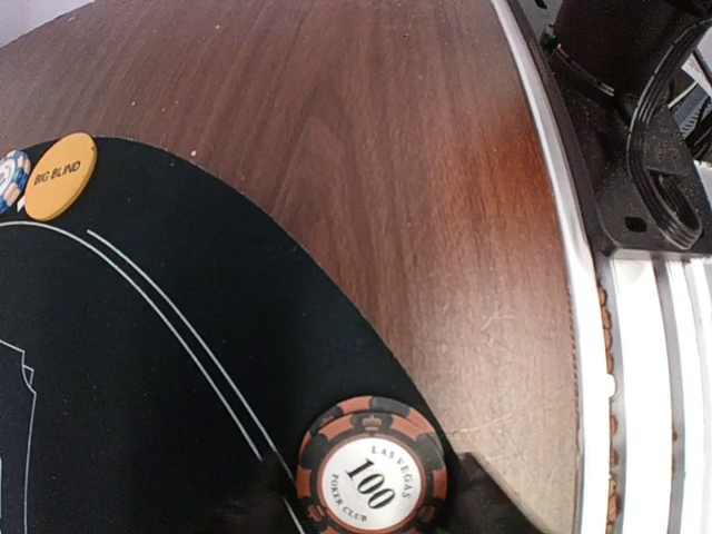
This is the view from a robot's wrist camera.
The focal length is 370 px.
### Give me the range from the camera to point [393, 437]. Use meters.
0.090 meters

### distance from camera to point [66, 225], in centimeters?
12.8 centimeters

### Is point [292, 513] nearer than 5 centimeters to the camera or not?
no

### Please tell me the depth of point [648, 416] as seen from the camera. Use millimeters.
98 millimeters

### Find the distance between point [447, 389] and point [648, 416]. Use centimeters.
7.5 centimeters

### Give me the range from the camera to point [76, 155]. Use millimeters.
137 millimeters

